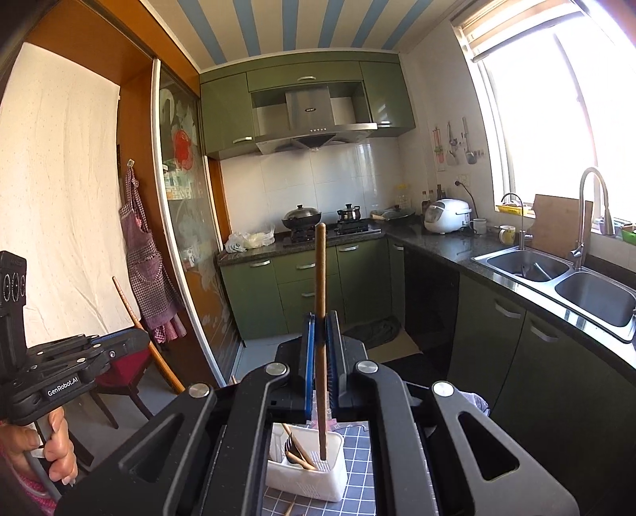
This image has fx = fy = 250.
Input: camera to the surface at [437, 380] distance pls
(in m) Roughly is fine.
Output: 1.2
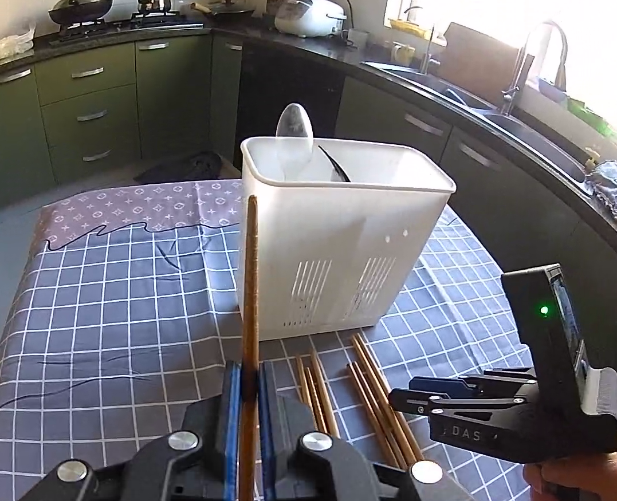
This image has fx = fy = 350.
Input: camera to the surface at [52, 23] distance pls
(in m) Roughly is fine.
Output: 1.2
